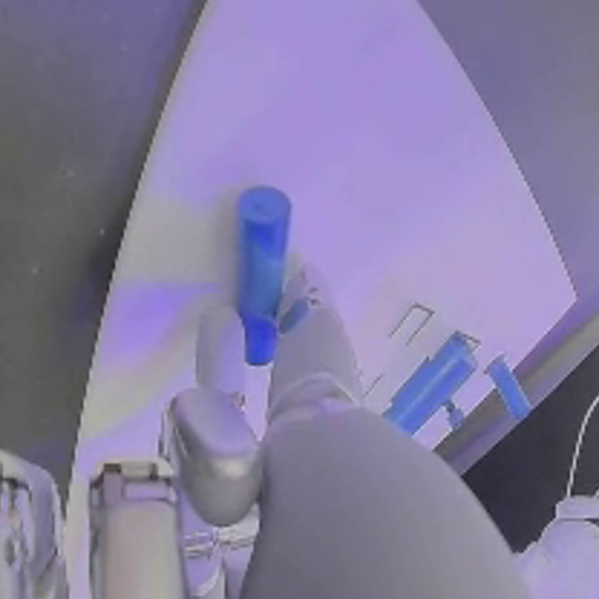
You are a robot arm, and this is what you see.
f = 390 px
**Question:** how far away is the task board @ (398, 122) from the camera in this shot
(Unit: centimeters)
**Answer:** About 11.9 centimeters

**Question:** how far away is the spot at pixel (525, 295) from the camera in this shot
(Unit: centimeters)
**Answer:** About 25.1 centimeters

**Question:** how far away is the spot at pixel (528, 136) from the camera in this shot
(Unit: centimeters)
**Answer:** About 15.2 centimeters

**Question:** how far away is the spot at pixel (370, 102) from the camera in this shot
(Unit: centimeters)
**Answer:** About 11.0 centimeters

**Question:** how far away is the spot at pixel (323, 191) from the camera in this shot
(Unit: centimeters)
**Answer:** About 12.2 centimeters

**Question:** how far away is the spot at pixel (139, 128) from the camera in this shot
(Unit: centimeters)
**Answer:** About 8.8 centimeters

